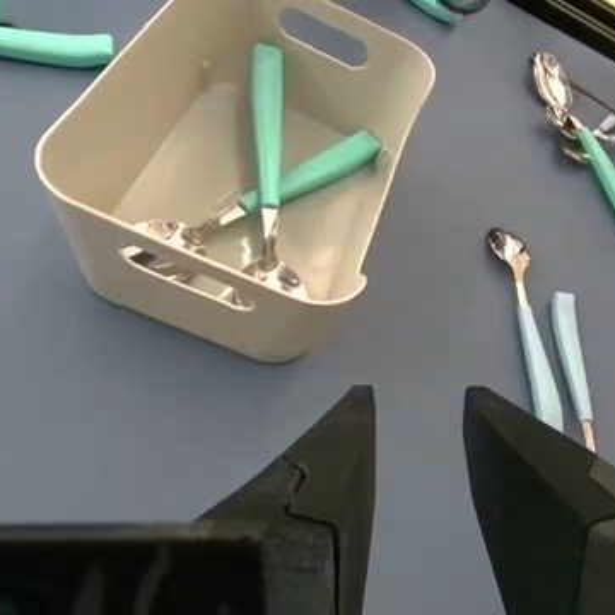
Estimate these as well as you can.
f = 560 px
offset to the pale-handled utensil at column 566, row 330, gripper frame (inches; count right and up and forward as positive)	4.5, -3.0, 9.2
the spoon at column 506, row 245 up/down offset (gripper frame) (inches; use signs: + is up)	-1.1
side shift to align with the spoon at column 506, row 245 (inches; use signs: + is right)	3.2
